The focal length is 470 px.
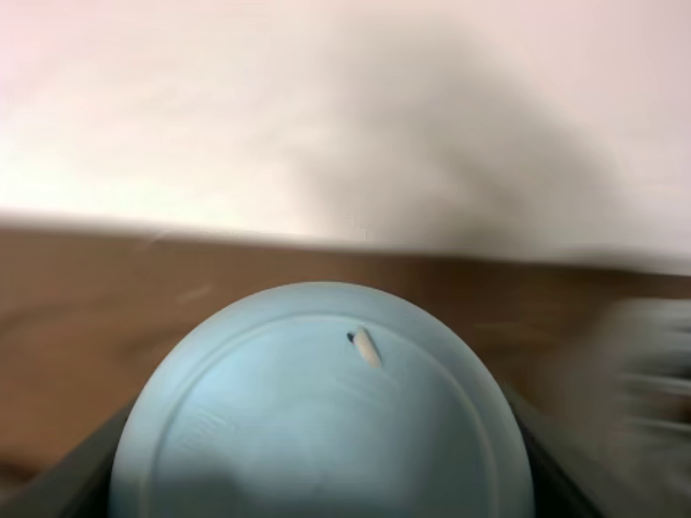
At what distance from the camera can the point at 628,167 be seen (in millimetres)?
265

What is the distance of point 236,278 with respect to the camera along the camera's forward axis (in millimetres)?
369

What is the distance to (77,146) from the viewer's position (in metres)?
0.302

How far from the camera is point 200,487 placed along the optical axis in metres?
0.063

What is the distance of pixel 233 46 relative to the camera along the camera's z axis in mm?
223

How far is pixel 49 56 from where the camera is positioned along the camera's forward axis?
0.785ft

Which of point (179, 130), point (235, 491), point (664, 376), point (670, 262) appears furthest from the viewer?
point (670, 262)

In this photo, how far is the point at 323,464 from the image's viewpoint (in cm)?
6.5

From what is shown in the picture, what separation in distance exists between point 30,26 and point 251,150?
4.95 inches

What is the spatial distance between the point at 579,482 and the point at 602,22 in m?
0.197

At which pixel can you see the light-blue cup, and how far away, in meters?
[314,403], 0.067 meters

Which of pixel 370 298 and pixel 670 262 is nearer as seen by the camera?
pixel 370 298

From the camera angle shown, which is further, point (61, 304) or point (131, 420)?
point (61, 304)

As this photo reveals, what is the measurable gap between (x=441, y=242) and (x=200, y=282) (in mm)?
190

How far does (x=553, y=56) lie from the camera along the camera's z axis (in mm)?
210

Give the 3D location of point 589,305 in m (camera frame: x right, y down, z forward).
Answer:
(0.179, 0.034, 0.348)

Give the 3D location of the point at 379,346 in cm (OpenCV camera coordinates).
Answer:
(0.5, 1.3, 7.2)
